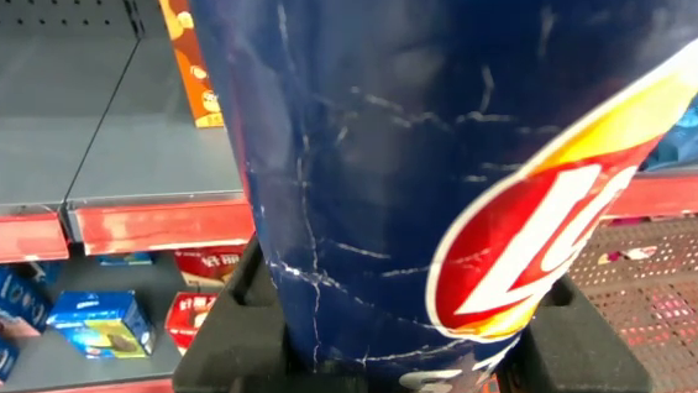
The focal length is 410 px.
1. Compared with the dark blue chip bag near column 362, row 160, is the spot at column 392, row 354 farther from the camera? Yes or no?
yes
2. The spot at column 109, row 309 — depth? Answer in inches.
22.2 inches
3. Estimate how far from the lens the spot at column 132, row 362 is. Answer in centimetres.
62.1 centimetres
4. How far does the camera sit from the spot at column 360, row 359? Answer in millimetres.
72 millimetres
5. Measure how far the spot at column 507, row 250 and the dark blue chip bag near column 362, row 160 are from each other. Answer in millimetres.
24 millimetres
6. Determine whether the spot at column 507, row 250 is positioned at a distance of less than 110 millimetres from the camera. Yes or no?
yes
